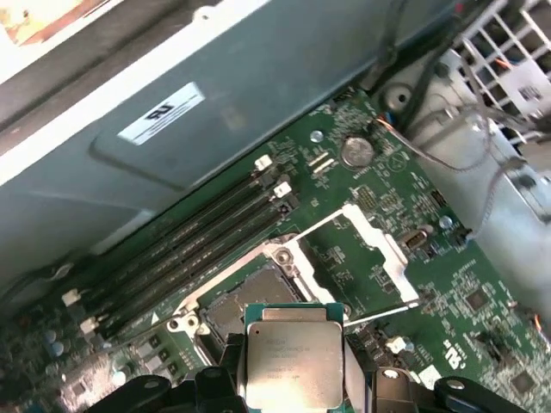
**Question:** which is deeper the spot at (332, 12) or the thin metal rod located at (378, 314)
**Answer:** The thin metal rod located at (378, 314).

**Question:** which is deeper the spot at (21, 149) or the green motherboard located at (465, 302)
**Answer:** The green motherboard located at (465, 302).

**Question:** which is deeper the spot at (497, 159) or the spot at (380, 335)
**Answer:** The spot at (497, 159).

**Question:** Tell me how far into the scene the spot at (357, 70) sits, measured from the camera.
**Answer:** 220 mm.

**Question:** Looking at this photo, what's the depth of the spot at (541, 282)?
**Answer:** 232 mm.

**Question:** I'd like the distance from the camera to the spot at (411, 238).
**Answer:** 208 mm.

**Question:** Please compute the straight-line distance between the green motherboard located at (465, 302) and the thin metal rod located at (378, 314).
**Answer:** 58 mm.

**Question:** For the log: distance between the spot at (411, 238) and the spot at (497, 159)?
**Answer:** 95 mm.

